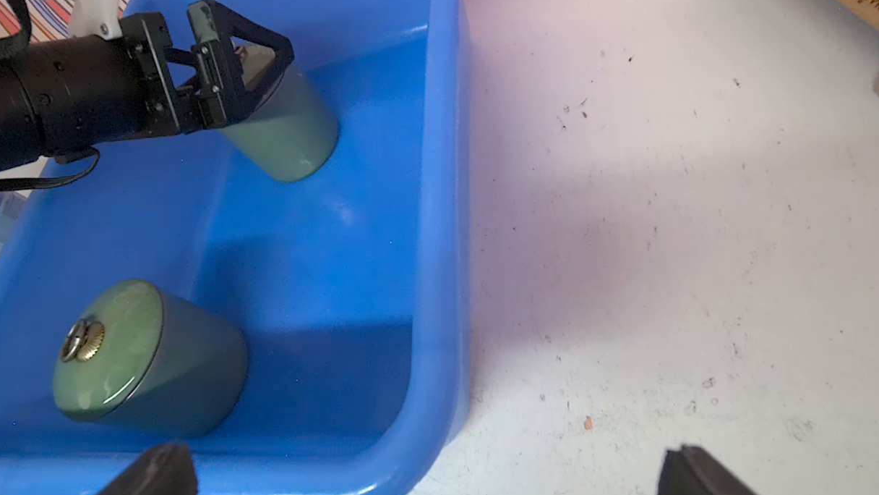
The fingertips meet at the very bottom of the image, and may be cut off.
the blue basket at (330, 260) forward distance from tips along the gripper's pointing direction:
25.2 cm.
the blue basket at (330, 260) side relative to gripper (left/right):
Left.
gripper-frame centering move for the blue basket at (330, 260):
Left: 8.3 cm, then down: 11.9 cm.
